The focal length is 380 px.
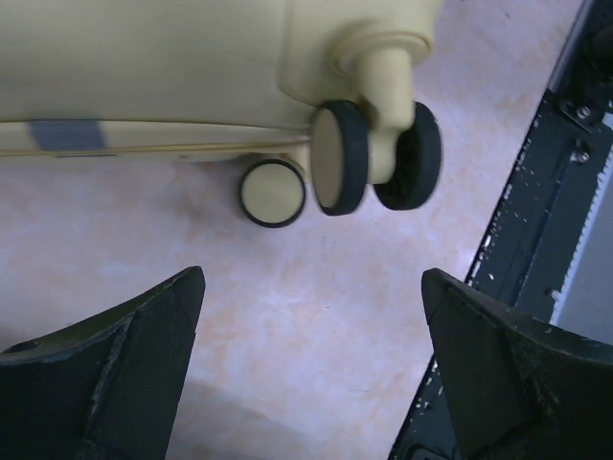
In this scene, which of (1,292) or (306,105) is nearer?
(306,105)

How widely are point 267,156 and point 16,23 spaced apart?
0.672 ft

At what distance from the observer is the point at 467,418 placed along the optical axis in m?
0.10

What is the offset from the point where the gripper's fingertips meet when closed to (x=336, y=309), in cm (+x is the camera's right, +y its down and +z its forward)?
(2.3, 5.6, 20.9)

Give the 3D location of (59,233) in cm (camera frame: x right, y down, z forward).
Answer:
(-20.1, 0.2, 29.5)

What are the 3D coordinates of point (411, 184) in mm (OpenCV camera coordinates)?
(46, -21, 173)

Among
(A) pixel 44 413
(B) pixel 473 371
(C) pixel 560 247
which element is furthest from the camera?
(C) pixel 560 247

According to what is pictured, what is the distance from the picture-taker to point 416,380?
0.38 m

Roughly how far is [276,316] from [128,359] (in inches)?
10.08

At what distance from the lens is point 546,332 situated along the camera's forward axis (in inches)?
3.31

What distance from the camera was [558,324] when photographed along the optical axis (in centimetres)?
43.0

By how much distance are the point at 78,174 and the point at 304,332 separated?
0.771ft

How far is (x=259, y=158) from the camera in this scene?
1.086 ft

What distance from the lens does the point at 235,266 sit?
33.3 centimetres

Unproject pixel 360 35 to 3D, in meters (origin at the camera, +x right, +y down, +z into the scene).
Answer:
(0.019, -0.076, 0.145)

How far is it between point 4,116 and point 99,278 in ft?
0.53

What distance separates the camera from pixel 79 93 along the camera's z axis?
162 millimetres

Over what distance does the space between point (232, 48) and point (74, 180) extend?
0.22 meters

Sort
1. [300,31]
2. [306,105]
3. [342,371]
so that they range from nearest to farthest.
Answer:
1. [300,31]
2. [306,105]
3. [342,371]

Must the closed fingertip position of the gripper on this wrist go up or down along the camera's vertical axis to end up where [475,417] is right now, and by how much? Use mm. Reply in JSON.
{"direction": "down", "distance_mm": 31}

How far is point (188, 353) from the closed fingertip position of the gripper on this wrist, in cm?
5.4

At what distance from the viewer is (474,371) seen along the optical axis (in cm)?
10.1

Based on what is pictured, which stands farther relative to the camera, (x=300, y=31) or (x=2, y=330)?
(x=2, y=330)

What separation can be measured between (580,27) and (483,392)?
21.61 inches

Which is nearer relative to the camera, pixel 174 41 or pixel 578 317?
pixel 174 41

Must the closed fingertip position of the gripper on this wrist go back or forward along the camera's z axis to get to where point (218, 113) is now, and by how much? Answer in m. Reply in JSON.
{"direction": "forward", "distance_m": 0.037}

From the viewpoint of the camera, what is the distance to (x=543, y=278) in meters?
0.43
